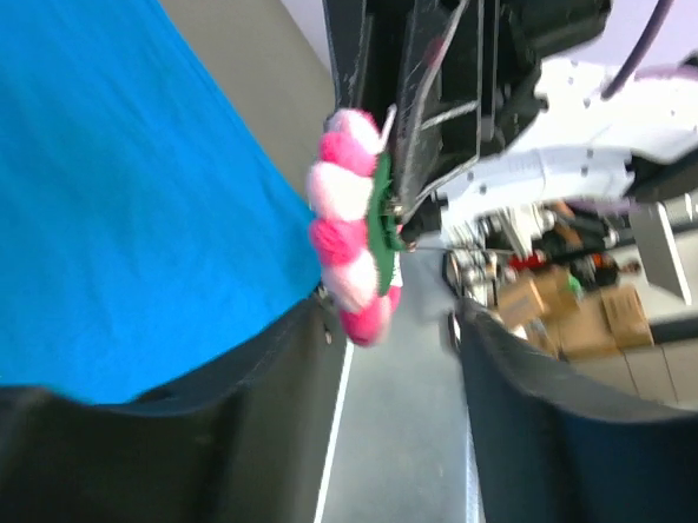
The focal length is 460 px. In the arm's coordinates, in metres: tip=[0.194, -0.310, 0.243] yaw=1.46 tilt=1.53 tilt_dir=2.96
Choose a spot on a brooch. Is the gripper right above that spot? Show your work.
Brooch: at (347, 243)
Going straight down, the gripper lands at: (43, 411)
Gap right in the picture ≈ -0.044 m (as if seen from straight overhead; perspective puts the point's pixel right of the landing spot)
Gap up in the picture ≈ -0.007 m (as if seen from straight overhead; perspective puts the point's pixel above the landing spot)
Picture right, in the arm's axes = (cos(yaw), sin(yaw)) = (cos(1.46), sin(1.46)) = (0.111, 0.994)
Picture up, in the arm's axes = (-sin(yaw), cos(yaw)) = (-0.994, 0.111)
Move = gap right × picture right + gap up × picture up = -0.044 × (0.111, 0.994) + (-0.007) × (-0.994, 0.111) = (0.002, -0.045) m
New position = tip + move = (0.194, -0.310) + (0.002, -0.045) = (0.196, -0.355) m
Distance to move = √(0.002² + (-0.045)²) = 0.045 m
Lined up (within 0.02 m)? 0.045 ≥ 0.02, so no
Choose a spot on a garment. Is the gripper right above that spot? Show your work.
Garment: at (119, 167)
Going straight down, the gripper lands at: (43, 411)
Gap right in the picture ≈ -0.020 m (as if seen from straight overhead; perspective puts the point's pixel right of the landing spot)
Gap up in the picture ≈ 0.169 m
Picture right, in the arm's axes = (cos(yaw), sin(yaw)) = (cos(1.46), sin(1.46)) = (0.111, 0.994)
Picture up, in the arm's axes = (-sin(yaw), cos(yaw)) = (-0.994, 0.111)
Move = gap right × picture right + gap up × picture up = -0.020 × (0.111, 0.994) + 0.169 × (-0.994, 0.111) = (-0.170, -0.001) m
New position = tip + move = (0.194, -0.310) + (-0.170, -0.001) = (0.024, -0.311) m
Distance to move = √((-0.170)² + (-0.001)²) = 0.170 m
Lined up (within 0.02 m)? 0.170 ≥ 0.02, so no
